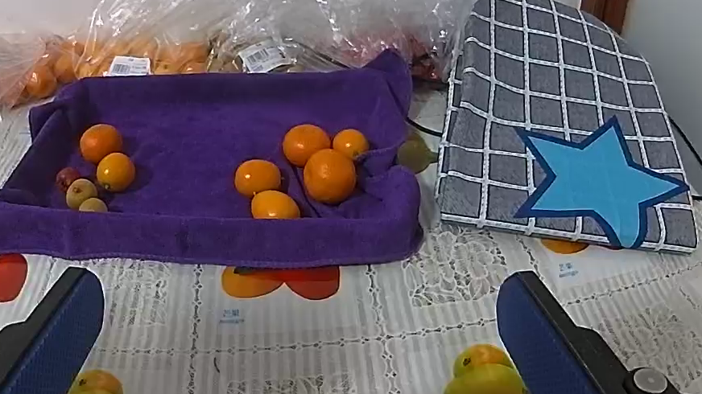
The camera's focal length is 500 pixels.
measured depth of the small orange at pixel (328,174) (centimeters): 37.7
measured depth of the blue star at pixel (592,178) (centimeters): 37.0
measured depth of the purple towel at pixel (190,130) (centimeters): 48.1
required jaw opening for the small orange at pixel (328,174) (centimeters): 4.0
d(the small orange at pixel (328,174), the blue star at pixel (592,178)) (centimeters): 22.9
